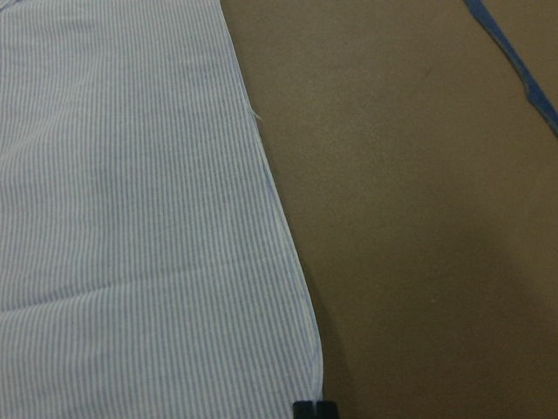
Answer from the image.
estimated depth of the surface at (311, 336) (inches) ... 7
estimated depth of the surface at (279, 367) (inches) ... 6
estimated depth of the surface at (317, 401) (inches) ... 6
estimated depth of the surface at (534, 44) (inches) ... 9
